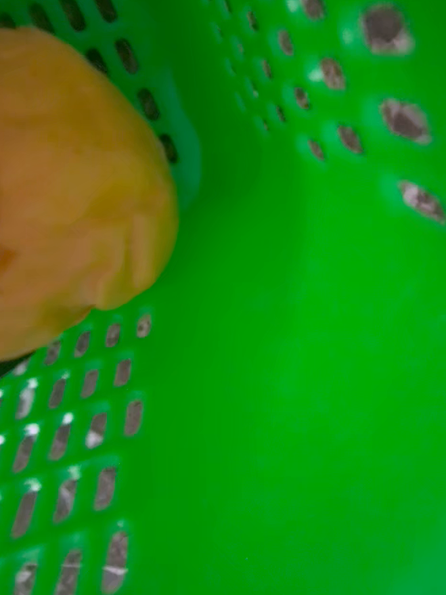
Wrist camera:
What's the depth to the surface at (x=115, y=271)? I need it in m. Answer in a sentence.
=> Its depth is about 0.081 m.
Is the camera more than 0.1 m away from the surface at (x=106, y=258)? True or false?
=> False.
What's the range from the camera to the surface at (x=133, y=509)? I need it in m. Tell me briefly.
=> Roughly 0.084 m.
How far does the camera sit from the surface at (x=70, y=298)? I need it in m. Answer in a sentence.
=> Its depth is about 0.081 m.
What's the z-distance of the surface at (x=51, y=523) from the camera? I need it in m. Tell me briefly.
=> About 0.090 m.
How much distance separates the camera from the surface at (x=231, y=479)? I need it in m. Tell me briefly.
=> Close to 0.071 m.
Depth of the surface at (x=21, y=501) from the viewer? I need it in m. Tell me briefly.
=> Looks like 0.095 m.
